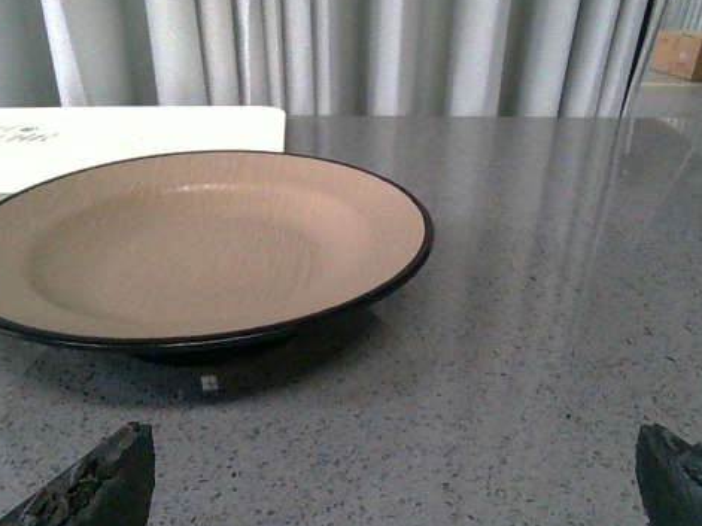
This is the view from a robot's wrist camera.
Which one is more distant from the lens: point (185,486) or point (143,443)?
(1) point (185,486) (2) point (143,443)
(1)
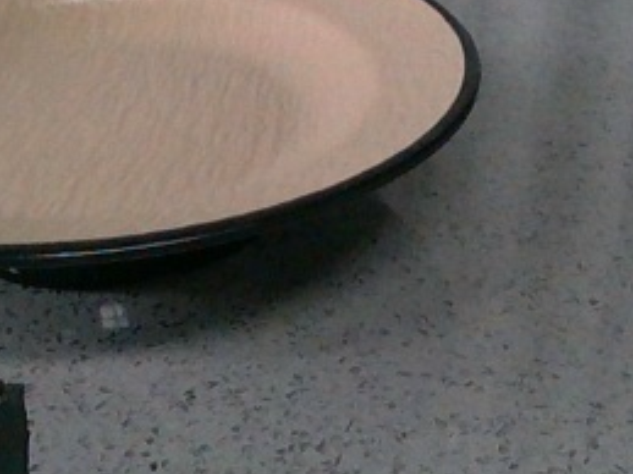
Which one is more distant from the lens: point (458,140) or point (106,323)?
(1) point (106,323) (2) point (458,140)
(2)
